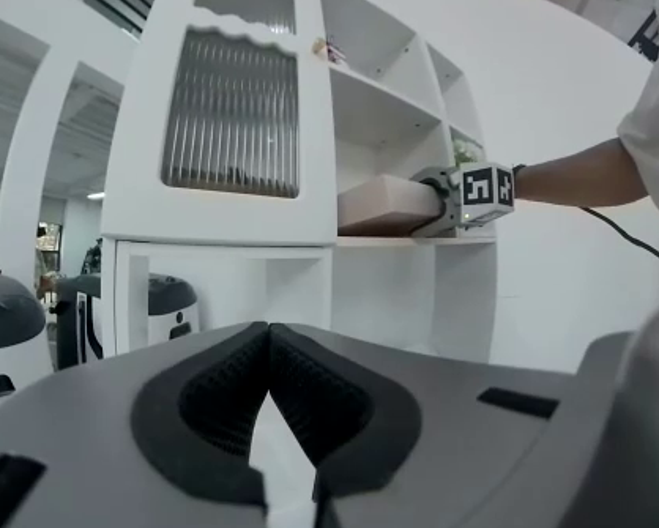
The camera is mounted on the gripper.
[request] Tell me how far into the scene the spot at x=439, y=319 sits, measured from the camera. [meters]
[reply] 0.961 metres
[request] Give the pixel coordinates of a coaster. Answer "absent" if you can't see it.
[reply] absent
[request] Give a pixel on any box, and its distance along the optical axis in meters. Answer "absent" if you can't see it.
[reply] x=380, y=204, 0.350 metres
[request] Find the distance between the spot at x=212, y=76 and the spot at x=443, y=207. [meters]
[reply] 0.431 metres
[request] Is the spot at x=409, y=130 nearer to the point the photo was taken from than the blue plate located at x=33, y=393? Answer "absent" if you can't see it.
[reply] absent
